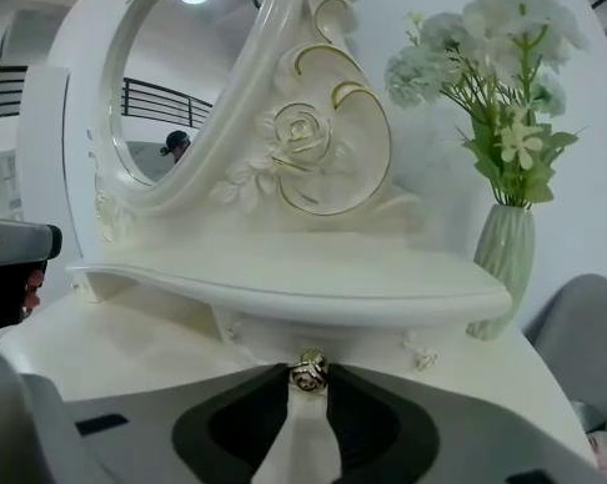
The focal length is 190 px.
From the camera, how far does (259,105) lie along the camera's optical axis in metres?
0.18

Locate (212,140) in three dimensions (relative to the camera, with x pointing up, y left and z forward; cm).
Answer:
(12.0, 10.4, 19.9)

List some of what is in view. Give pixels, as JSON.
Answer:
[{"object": "drawer knob", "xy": [306, 373]}, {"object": "ribbed pale green vase", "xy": [506, 266]}]

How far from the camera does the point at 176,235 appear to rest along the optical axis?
27.4 cm

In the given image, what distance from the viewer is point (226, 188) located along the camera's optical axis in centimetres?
22.3

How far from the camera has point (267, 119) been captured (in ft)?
0.59

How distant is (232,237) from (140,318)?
0.20 m

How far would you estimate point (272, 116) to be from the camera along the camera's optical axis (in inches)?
7.02

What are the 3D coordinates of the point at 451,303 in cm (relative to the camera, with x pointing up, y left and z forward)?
(-2.8, -7.3, 7.5)

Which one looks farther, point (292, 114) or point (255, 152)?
point (255, 152)

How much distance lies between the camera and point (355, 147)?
0.16 metres

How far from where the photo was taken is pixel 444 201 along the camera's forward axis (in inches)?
6.18

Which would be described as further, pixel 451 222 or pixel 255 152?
pixel 255 152

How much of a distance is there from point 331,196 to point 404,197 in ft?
0.22

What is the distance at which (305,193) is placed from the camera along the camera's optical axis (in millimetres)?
188

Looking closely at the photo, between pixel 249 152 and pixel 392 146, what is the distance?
0.15 m

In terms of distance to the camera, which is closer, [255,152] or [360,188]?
[360,188]

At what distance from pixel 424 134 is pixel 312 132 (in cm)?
10.1
